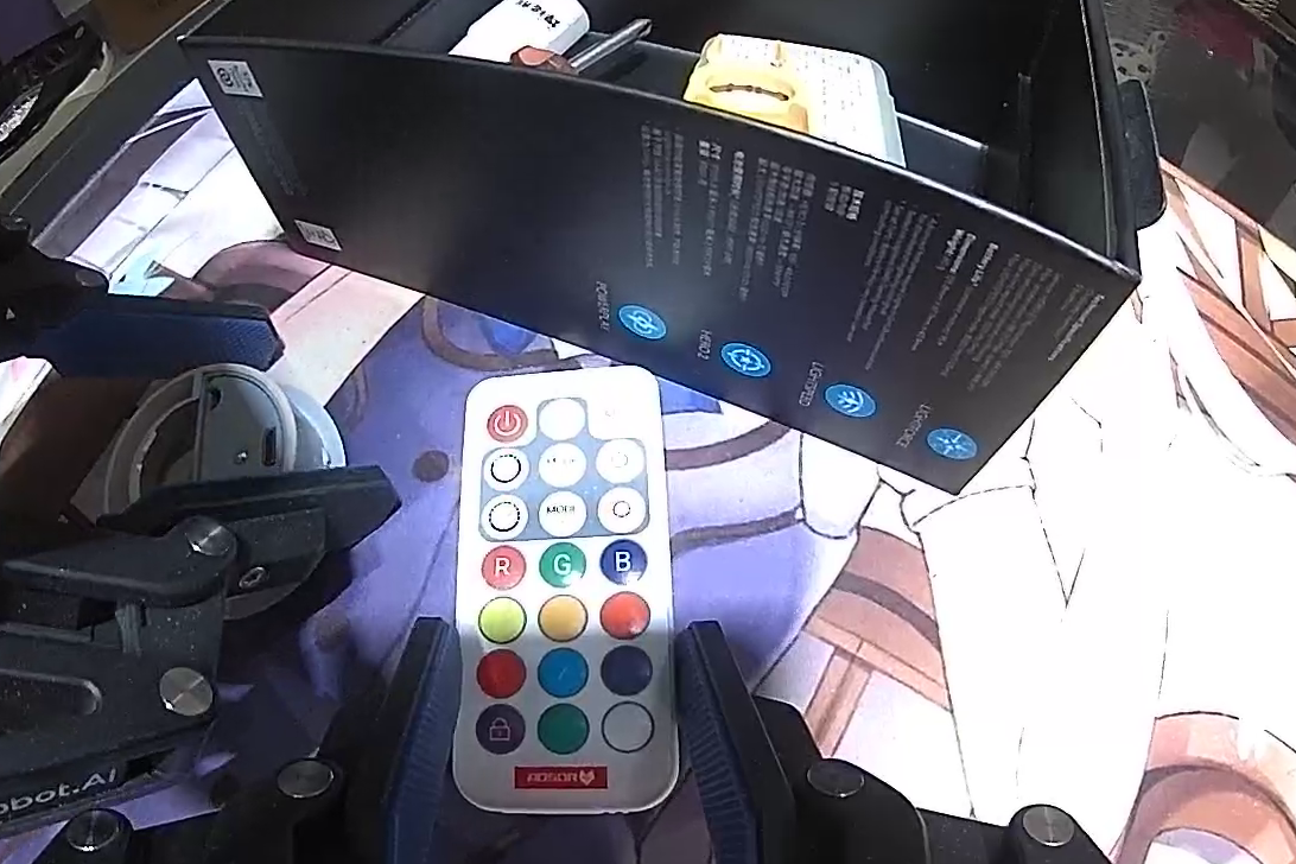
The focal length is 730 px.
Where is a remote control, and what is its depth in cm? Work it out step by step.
Location: (563, 596)
Opposite edges: (456, 591), (669, 588)
Apparent size = √((669 − 456)² + (591 − 588)²) = 213 px
True size ≈ 3.9 cm
Depth = focal length × true size / apparent size = 730 × 3.9 / 213 = 13.4 cm
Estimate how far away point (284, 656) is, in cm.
13.5
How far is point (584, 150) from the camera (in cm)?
10.2
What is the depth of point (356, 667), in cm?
13.3
